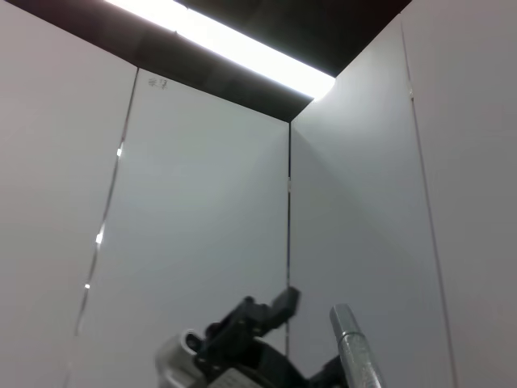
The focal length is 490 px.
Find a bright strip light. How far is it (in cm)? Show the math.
Position in the image: (243, 56)
Endpoints: (214, 53), (226, 27)
Apparent size = sqrt((226 - 214)^2 + (53 - 27)^2) = 29 px
Actual size: about 16.7 cm
Depth = focal length * actual size / apparent size = 490 * 16.7 / 29 = 282.2 cm
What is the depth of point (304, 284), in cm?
100.5
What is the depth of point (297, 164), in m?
1.201
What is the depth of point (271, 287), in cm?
104.3
